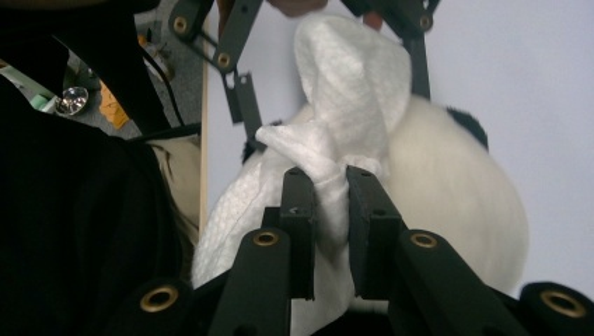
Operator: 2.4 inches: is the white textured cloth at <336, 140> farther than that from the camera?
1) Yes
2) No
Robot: 1)
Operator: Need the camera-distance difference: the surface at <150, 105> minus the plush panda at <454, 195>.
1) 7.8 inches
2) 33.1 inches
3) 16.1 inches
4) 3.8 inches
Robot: 3)
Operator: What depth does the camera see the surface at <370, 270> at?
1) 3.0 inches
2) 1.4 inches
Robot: 1)
